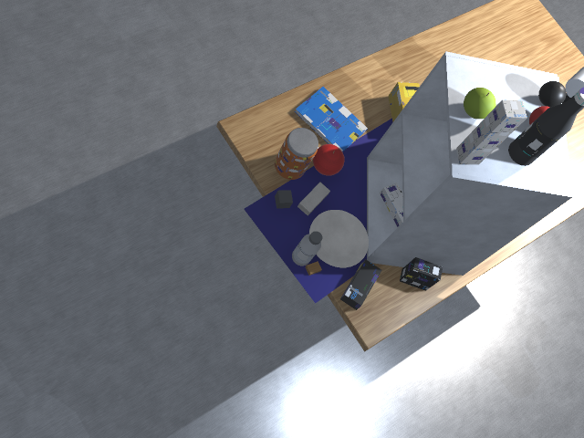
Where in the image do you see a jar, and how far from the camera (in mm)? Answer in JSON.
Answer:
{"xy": [297, 153], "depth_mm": 1883}

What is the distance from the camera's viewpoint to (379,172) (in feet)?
6.802

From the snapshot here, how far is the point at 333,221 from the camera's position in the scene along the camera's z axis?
6.495 ft

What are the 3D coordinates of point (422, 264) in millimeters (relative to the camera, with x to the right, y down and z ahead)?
(327, 114, 1903)

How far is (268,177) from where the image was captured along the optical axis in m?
1.991

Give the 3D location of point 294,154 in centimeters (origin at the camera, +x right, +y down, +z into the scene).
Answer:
(0.6, -16.1, 189.3)

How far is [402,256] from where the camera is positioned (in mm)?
1922

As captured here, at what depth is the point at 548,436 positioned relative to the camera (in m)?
2.742

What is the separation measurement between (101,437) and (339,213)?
1.061m

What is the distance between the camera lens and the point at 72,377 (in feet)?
7.868

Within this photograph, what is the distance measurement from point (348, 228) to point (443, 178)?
0.300 m

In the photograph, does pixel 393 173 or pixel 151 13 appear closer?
pixel 393 173

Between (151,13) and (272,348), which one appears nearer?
(272,348)

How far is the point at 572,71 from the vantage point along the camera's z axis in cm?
243.2

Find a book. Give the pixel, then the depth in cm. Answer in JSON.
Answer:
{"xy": [330, 119], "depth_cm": 209.5}

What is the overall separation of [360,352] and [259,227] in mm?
940

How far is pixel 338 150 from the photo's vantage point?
1992 mm

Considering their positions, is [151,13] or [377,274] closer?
[377,274]

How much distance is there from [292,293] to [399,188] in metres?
0.814
